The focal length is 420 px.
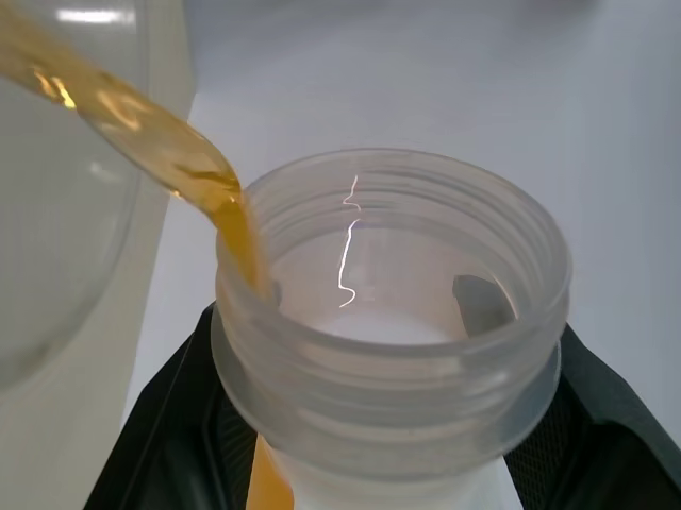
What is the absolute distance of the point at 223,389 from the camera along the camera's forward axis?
2.50 inches

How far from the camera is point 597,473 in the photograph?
0.061m

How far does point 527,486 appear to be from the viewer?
0.070 m

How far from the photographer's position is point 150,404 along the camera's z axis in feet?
0.205

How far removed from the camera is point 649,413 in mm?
64

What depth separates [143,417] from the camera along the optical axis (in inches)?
2.41

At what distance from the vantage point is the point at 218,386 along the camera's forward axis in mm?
63

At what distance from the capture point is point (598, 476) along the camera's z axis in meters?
0.061
